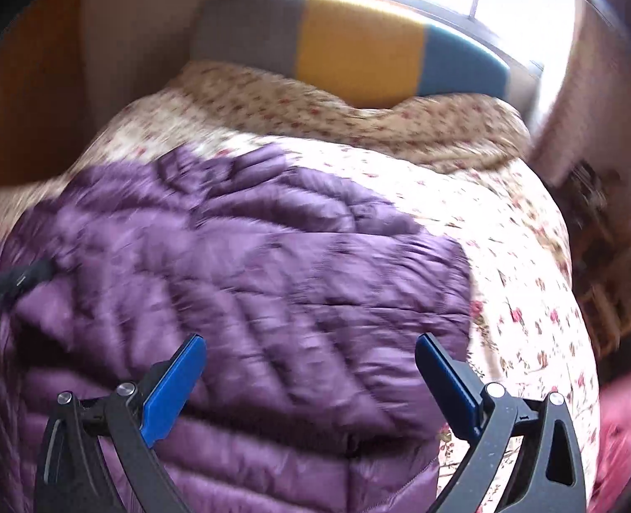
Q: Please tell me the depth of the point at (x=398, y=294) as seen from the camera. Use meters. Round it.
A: 0.17 m
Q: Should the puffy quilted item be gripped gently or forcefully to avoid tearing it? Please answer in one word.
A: Gently
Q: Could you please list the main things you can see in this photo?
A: A purple puffer jacket lies on a bed with floral bedding and a multicoloured headboard, with gripper fingers in front.
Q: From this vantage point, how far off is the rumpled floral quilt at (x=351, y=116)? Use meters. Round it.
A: 0.64 m
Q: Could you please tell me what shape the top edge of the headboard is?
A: Gently curved, with rounded corners
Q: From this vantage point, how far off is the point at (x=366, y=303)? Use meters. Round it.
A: 0.17 m
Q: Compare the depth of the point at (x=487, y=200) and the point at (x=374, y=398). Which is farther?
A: the point at (x=487, y=200)
